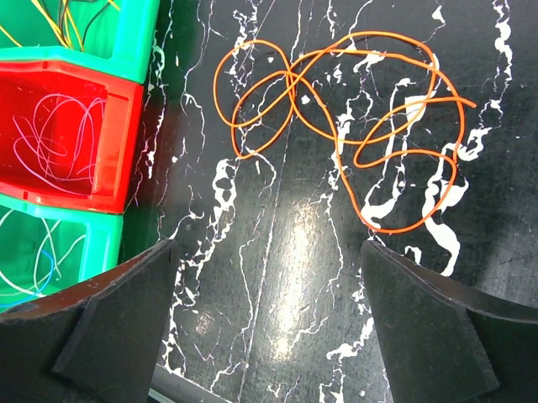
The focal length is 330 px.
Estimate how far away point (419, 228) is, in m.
0.216
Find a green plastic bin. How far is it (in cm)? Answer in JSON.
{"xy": [118, 42], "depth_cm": 28.4}
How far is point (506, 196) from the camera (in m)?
0.195
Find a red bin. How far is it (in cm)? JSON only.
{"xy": [70, 117], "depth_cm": 37.7}
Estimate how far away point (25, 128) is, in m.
0.366
